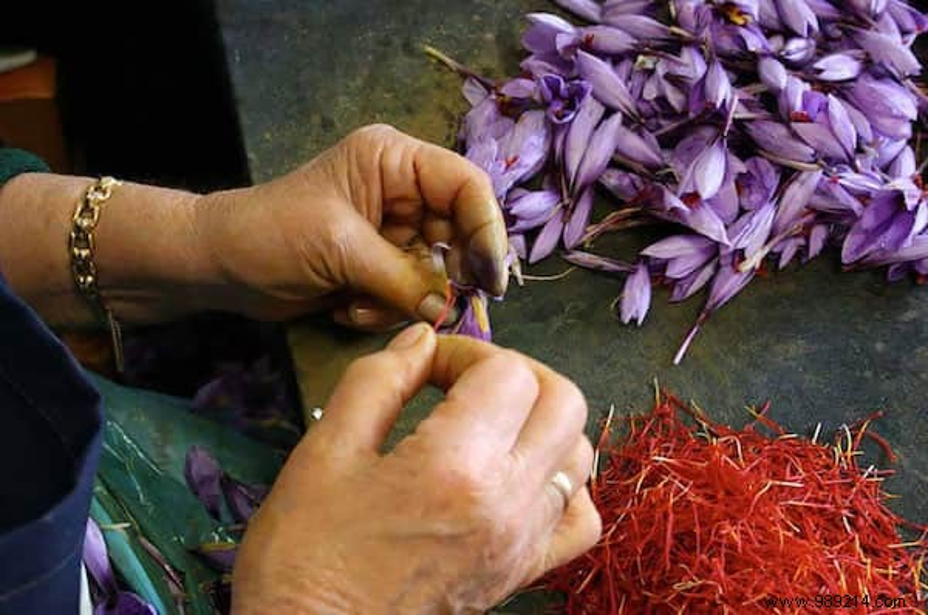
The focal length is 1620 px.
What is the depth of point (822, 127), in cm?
77.1
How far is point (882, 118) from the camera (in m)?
0.79
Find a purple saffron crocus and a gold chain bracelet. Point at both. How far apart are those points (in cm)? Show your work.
Purple saffron crocus: at (636, 295), depth ≈ 77.0 cm
Gold chain bracelet: at (87, 255), depth ≈ 72.6 cm
Gap across the image ≈ 25.1 cm
Depth gap = 77.0 − 72.6 = 4.4 cm
Straight-line distance = √(gap across the image² + depth gap²) = √(25.1² + 4.4²) = 25.5 cm
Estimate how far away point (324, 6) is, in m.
0.87
